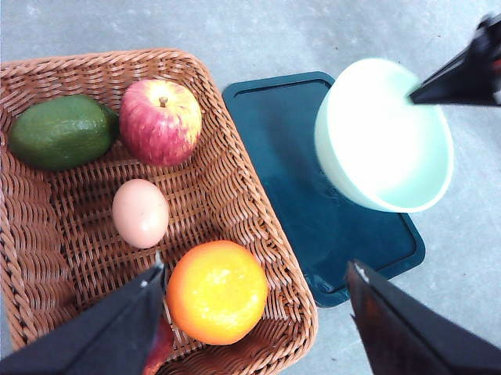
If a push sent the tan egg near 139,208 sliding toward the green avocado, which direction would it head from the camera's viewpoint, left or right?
left
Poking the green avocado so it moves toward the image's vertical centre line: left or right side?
left
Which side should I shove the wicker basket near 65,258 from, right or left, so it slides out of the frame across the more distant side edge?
left
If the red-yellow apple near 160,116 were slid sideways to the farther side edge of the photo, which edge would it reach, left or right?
right
